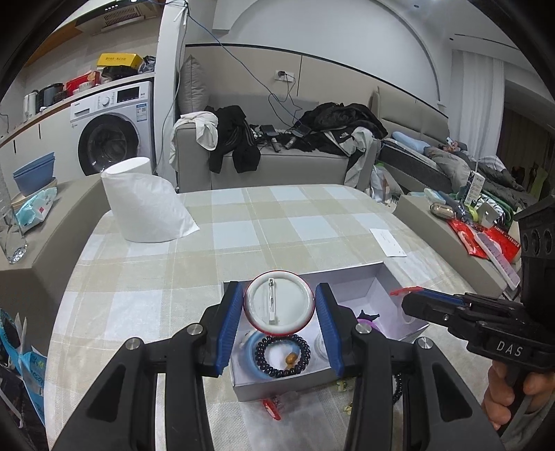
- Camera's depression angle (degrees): 32
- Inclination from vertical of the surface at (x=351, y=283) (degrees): 2
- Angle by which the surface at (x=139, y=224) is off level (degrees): 82
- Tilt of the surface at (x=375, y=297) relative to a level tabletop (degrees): 87
